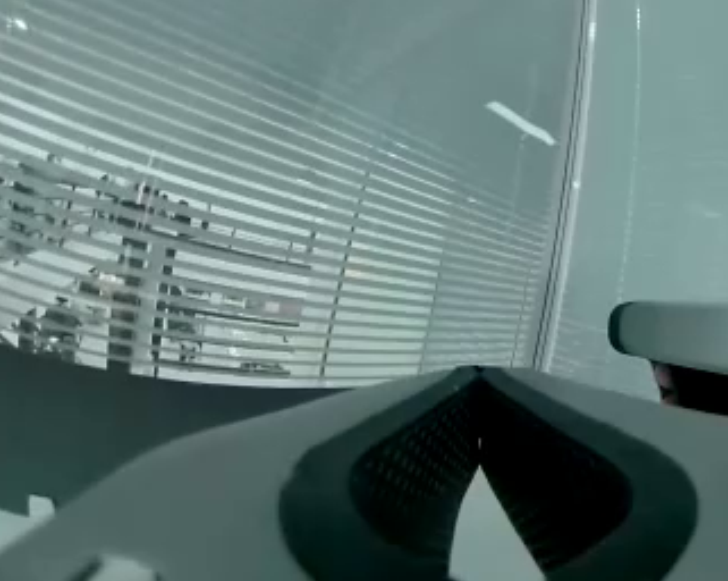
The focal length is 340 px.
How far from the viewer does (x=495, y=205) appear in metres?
0.647

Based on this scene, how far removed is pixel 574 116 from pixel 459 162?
17.54 inches

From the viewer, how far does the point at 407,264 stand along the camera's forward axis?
58.5 centimetres

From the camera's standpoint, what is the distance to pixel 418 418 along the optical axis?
9.2cm

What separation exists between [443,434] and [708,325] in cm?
10.1

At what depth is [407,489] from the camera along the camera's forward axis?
9.3 centimetres

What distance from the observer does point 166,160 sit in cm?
39.9

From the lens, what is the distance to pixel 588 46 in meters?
0.658

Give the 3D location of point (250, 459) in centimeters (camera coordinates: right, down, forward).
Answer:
(-2.5, 3.6, 7.6)

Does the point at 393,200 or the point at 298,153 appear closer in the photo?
the point at 298,153

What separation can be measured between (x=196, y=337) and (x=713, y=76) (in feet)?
3.535

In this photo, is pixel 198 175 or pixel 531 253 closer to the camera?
pixel 198 175

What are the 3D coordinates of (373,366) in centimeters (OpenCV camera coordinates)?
(1.3, 12.7, 59.4)

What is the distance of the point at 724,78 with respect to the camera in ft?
1.173

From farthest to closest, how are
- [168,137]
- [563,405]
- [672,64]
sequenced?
[672,64]
[168,137]
[563,405]

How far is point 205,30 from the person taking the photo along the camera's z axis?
368mm

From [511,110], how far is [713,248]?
0.522 metres

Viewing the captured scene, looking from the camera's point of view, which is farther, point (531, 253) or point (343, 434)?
point (531, 253)

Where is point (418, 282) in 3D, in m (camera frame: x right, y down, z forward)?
(0.093, -0.012, 0.603)

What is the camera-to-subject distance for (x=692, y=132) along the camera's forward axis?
0.444 m

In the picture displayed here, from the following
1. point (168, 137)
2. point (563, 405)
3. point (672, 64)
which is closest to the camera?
point (563, 405)

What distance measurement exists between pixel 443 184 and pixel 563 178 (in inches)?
15.68

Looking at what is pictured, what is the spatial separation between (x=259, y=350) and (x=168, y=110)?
32.8 cm
